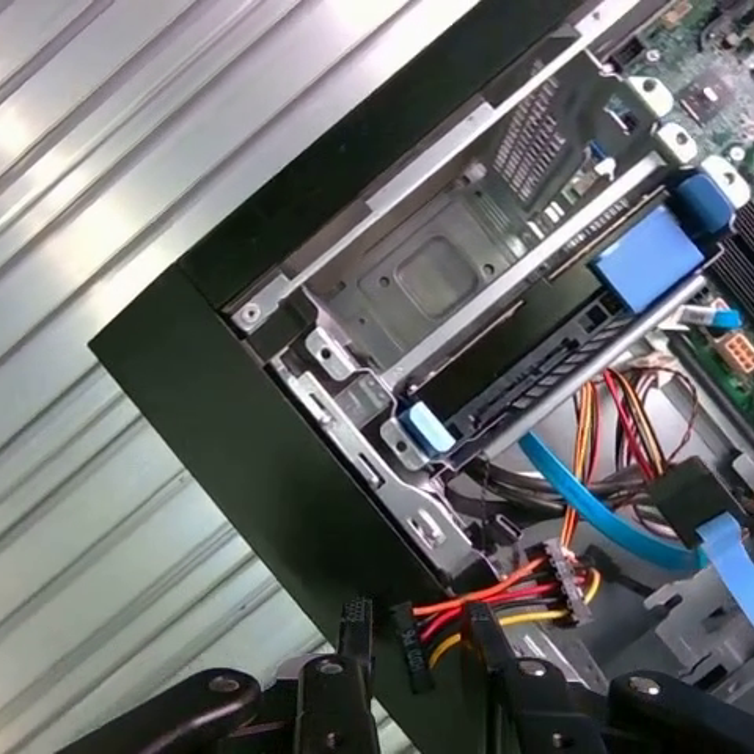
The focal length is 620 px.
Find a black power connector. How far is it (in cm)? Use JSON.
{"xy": [410, 647], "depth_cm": 16.3}
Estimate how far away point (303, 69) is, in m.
0.347
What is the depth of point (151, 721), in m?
0.091
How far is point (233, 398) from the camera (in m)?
0.175
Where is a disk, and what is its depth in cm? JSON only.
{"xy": [566, 354], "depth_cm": 19.1}
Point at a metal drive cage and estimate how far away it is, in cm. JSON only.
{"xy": [426, 281], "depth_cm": 34.0}
